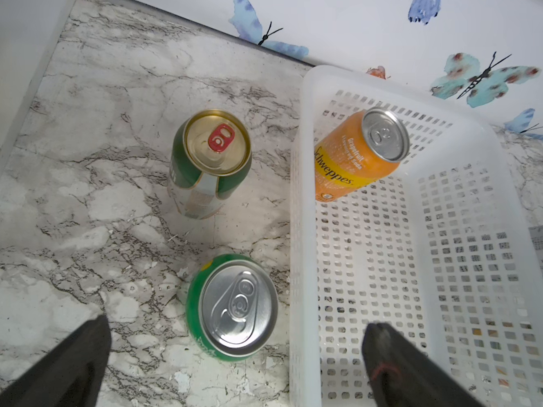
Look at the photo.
In the real world, how wide is the green can at <233, 297>? Report lengths in cm. Return JSON. -> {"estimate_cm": 5.8}
Can you tell how far the white basket is from the camera? Report lengths in cm. Return JSON. -> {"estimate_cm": 36.7}
